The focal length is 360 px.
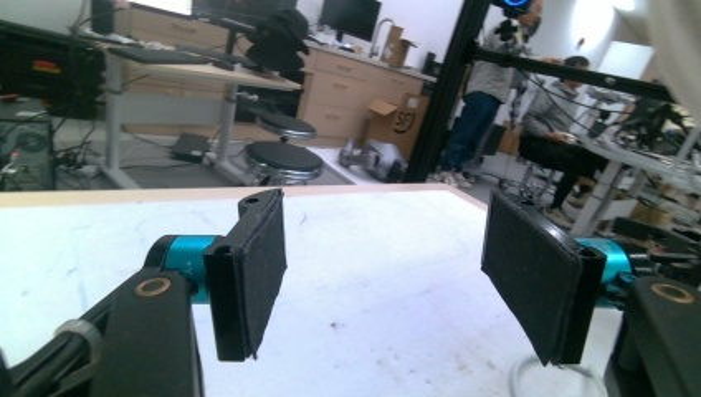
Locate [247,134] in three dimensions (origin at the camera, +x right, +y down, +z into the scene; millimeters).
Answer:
(-848, -520, 2932)

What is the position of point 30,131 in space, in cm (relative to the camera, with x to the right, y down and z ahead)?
(-118.1, -24.7, 131.3)

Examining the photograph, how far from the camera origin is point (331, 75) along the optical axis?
315.0 centimetres

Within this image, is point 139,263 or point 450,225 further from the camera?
point 450,225

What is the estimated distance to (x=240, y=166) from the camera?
224.9 cm

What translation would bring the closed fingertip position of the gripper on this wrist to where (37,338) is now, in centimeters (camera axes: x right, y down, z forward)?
(-21.2, 8.3, 11.7)

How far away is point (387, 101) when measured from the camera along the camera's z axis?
142.02 inches

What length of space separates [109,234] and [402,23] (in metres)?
4.103

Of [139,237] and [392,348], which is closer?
[392,348]

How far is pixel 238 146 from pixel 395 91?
1.708 m

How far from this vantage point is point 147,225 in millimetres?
375

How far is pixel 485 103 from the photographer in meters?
3.290

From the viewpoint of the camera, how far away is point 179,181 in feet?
6.380

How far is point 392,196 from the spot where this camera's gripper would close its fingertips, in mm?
550

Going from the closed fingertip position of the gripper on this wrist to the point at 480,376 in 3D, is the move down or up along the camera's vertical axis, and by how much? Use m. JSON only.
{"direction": "down", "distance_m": 0.145}

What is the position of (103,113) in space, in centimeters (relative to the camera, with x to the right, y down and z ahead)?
(-168.8, -58.0, 242.7)

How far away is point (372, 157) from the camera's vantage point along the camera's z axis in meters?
2.715

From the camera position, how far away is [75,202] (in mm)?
402

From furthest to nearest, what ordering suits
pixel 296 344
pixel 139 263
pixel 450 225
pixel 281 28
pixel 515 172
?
pixel 515 172, pixel 281 28, pixel 450 225, pixel 139 263, pixel 296 344

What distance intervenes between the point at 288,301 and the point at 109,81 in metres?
1.716

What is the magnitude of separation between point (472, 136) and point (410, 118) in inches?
24.33

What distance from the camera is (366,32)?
3.608m

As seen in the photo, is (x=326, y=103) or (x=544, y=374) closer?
(x=544, y=374)

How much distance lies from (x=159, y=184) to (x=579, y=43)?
169.70 inches

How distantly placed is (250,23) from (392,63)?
1.932 meters

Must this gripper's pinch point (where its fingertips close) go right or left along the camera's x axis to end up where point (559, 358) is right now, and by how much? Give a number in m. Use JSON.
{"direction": "right", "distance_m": 0.034}

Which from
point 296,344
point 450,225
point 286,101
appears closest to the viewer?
point 296,344
